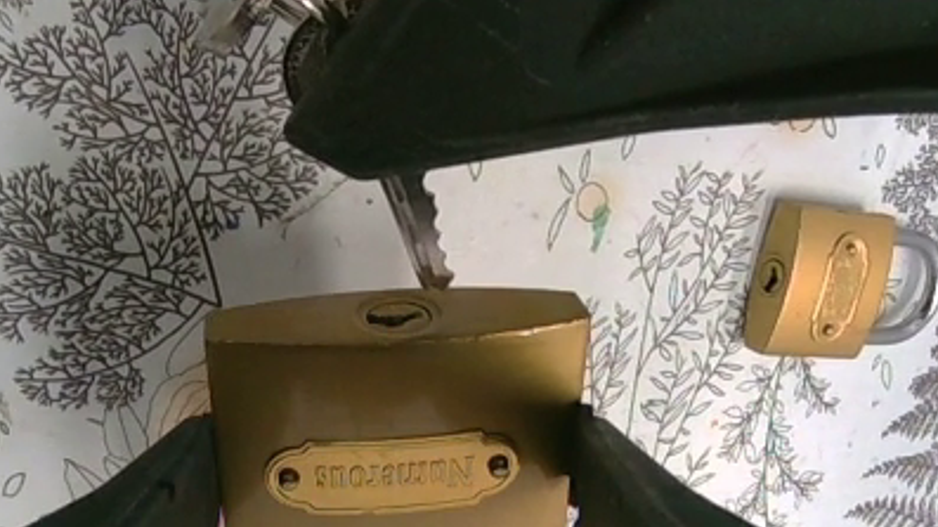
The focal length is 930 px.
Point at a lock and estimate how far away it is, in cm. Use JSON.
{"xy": [393, 428], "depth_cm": 13.7}
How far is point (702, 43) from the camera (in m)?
0.10
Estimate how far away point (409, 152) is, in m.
0.11
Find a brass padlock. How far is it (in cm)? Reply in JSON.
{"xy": [823, 263], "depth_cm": 21.6}
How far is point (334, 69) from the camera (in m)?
0.11
